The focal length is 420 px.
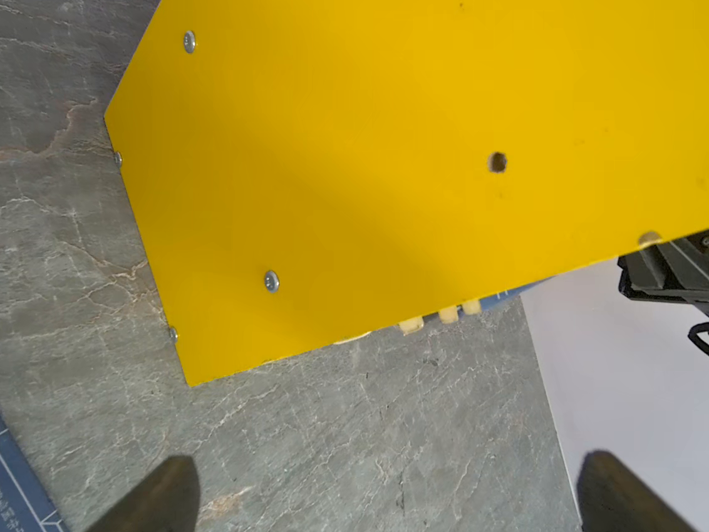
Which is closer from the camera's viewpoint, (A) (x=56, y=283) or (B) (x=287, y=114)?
(B) (x=287, y=114)

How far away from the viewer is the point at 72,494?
10.28 inches

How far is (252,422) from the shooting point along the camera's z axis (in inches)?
13.37

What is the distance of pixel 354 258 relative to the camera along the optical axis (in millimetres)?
175

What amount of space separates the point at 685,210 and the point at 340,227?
11.8 cm

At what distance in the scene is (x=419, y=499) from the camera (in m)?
0.429

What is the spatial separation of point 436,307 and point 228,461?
23.9 cm

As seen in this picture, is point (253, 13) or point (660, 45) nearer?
point (660, 45)

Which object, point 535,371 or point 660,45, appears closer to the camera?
point 660,45

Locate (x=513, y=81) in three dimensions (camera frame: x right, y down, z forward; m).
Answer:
(0.046, -0.050, 0.116)

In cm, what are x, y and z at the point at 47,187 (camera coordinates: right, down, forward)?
(-20.4, -5.0, 29.2)

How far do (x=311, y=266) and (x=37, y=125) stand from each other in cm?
24.0

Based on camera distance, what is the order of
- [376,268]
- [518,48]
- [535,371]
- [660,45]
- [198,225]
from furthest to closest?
[535,371] → [198,225] → [376,268] → [518,48] → [660,45]

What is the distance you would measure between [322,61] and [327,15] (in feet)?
0.052

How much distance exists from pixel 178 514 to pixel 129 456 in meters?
0.228

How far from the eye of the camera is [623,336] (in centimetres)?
60.4

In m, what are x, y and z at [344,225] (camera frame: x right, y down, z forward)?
(-0.003, -0.016, 0.175)

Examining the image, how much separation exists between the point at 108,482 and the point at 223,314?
0.120 metres

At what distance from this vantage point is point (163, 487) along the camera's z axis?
86 mm

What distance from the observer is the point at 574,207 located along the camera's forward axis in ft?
0.370

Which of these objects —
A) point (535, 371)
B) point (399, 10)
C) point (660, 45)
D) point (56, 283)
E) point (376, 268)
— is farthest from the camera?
point (535, 371)

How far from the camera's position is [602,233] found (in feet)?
0.359

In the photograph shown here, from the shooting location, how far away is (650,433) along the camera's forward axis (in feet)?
1.945
